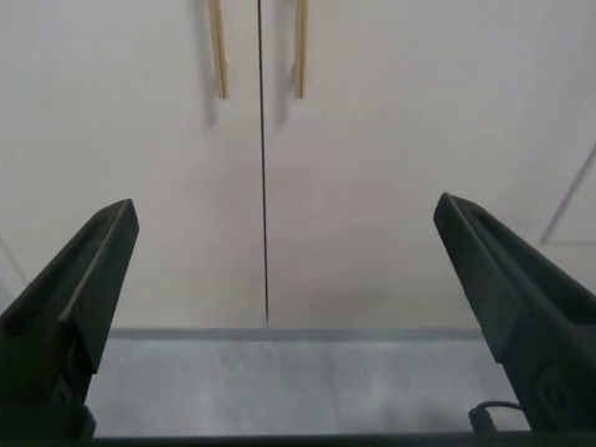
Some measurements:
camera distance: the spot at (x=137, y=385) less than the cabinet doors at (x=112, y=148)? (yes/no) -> no
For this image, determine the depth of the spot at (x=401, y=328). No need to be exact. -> roughly 31 inches
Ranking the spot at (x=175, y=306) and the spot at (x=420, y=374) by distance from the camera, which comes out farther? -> the spot at (x=420, y=374)
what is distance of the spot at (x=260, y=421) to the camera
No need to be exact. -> roughly 30 inches
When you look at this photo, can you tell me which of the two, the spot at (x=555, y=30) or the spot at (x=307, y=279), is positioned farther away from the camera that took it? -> the spot at (x=307, y=279)
